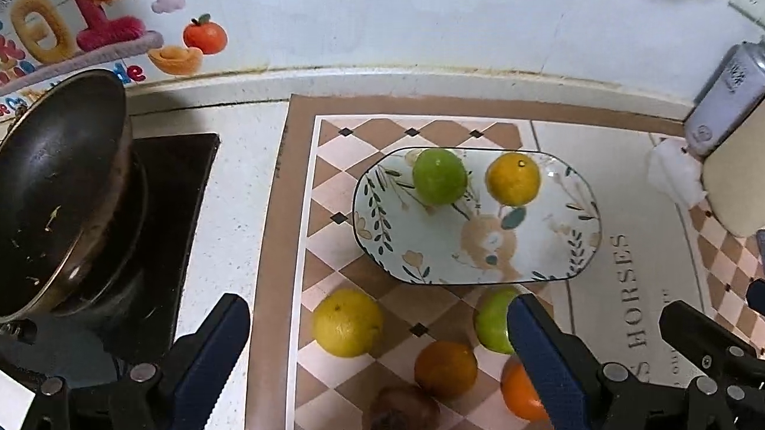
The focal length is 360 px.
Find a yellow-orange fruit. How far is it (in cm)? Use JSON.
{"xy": [514, 180], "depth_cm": 34.8}
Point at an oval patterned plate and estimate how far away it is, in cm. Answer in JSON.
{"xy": [551, 250], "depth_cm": 35.8}
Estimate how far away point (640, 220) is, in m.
0.381
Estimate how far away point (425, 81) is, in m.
0.456
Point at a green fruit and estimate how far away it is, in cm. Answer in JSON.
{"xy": [439, 177], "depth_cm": 35.6}
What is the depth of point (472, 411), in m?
0.290
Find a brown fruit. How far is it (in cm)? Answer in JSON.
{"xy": [404, 416], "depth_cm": 24.3}
